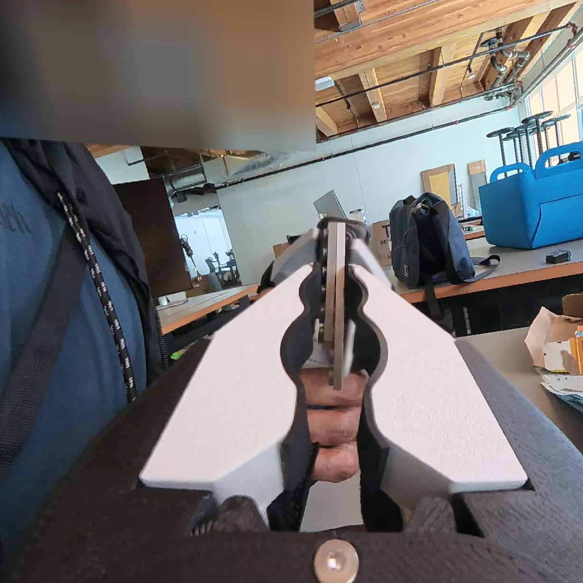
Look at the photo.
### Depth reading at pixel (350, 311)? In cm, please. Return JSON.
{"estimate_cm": 13.2}

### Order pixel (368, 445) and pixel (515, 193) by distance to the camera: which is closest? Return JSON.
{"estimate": "pixel (368, 445)"}

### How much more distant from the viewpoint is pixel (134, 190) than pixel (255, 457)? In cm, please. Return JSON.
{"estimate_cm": 236.6}

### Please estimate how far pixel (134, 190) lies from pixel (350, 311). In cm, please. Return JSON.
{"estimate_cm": 255.3}

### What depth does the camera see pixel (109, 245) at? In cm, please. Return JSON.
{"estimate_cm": 30.7}

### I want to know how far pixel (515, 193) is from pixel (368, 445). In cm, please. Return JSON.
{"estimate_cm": 146.4}

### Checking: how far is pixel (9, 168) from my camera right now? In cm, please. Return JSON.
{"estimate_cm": 25.2}

